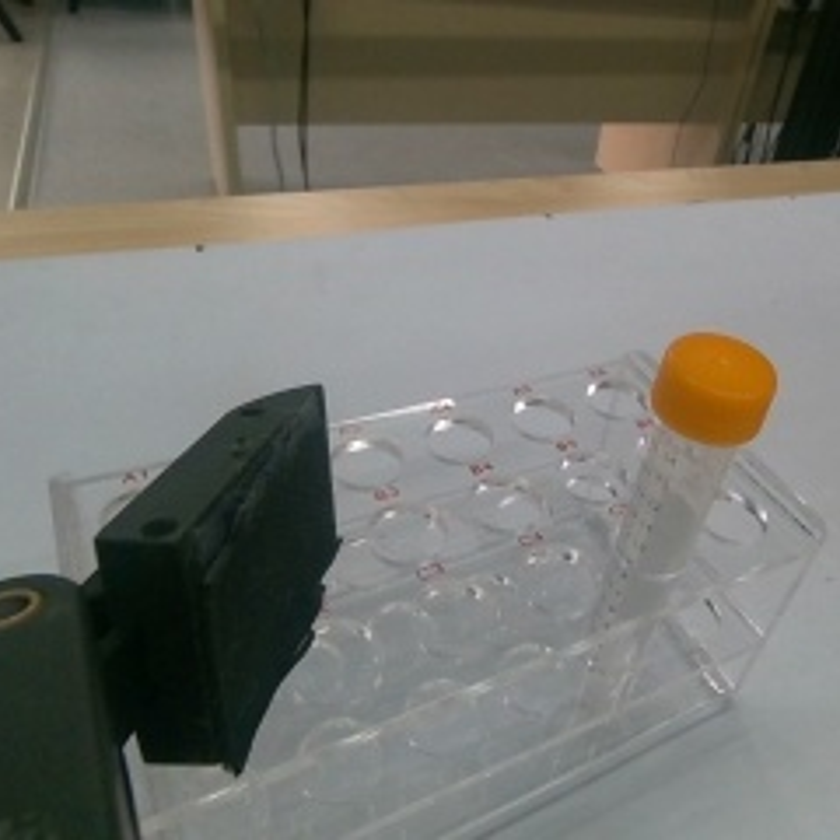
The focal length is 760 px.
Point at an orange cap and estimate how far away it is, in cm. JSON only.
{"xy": [715, 386], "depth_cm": 13.1}
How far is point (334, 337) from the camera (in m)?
0.337
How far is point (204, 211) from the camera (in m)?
0.453
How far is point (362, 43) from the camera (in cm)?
142.2
